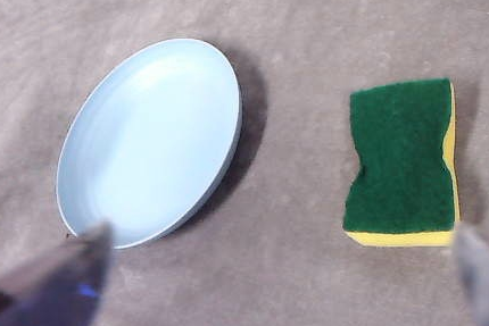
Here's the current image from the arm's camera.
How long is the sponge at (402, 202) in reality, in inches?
around 4.1 inches

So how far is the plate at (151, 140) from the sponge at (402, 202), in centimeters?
I'd say 25.9 centimeters.

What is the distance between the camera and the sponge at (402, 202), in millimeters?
Approximately 303 millimeters.

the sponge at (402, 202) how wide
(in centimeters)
About 5.6 centimeters.

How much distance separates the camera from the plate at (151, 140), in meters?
The plate at (151, 140) sits about 0.473 meters away.

